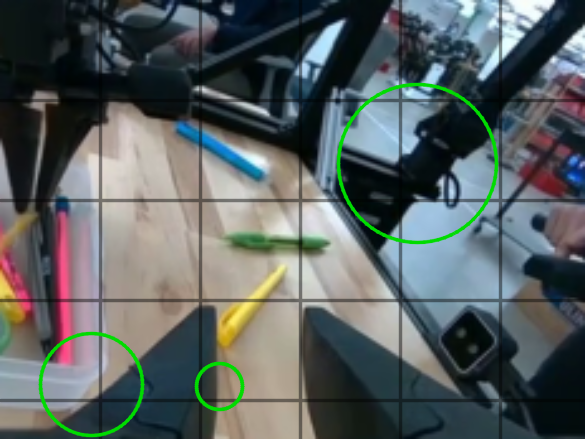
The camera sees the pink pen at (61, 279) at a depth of 0.30 metres.
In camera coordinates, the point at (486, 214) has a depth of 4.12 metres.
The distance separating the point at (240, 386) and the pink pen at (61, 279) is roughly 0.13 metres.
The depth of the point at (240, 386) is 0.31 metres.
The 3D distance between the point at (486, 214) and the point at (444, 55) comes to 1.43 metres.
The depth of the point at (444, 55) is 4.58 metres.
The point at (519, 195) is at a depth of 4.48 metres.
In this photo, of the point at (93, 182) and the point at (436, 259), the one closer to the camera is the point at (93, 182).
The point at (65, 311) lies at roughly 0.28 metres from the camera.
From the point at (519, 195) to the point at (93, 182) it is 4.52 metres.
